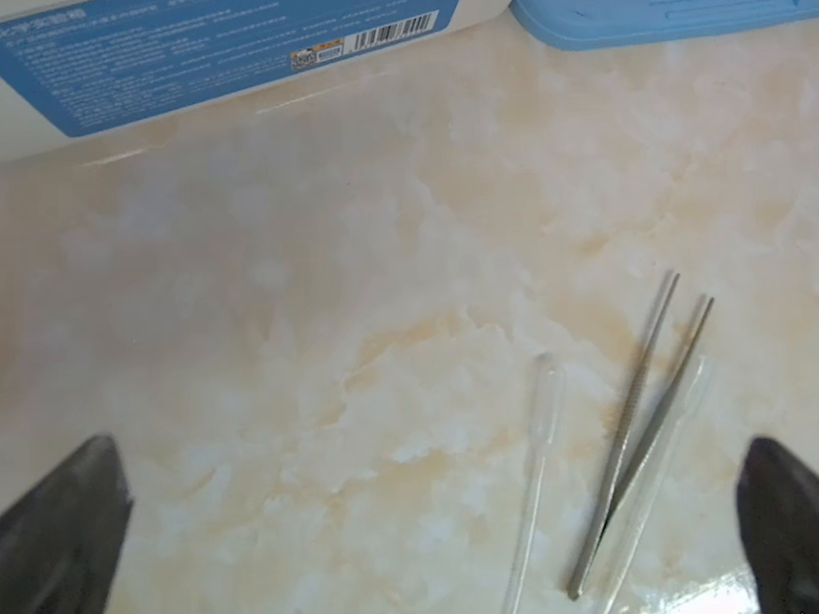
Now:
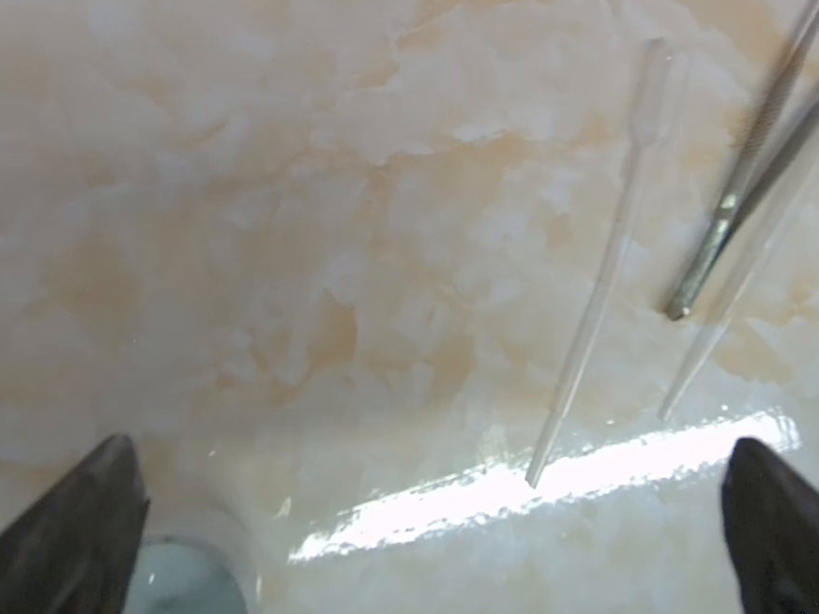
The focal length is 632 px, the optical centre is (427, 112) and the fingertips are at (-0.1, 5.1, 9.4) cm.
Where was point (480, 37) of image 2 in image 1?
[407, 371]
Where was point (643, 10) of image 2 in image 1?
[529, 332]
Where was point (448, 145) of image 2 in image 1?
[388, 467]
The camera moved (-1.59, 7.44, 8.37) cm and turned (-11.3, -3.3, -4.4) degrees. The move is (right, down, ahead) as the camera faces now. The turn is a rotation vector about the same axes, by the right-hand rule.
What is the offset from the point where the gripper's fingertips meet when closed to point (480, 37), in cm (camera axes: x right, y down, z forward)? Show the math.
Same point in image 1: (407, 371)
Lens distortion: small, but non-square pixels can throw off triangulation
Estimated depth: about 21.4 cm
Right of the camera = (x - centre x) * depth / focal length = (480 - 427) * 21.4 / 632 = 1.8 cm
Down from the camera = (y - centre y) * depth / focal length = (37 - 112) * 21.4 / 632 = -2.5 cm
From the fingertips = (right, down, depth) - fingertips = (1.8, -2.5, 21.4) - (-0.1, 5.1, 9.4) = (1.9, -7.6, 12.0) cm
Between the fingers? no
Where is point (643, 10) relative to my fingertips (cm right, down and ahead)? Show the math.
Same point in image 1: (529, 332)
Lens distortion: small, but non-square pixels can throw off triangulation
Estimated depth: about 22.3 cm
Right of the camera: about 7.6 cm
Down from the camera: about -3.4 cm
From the fingertips = (right, down, depth) - fingertips = (7.6, -3.4, 22.3) - (-0.1, 5.1, 9.4) = (7.7, -8.5, 12.9) cm
Between the fingers? no
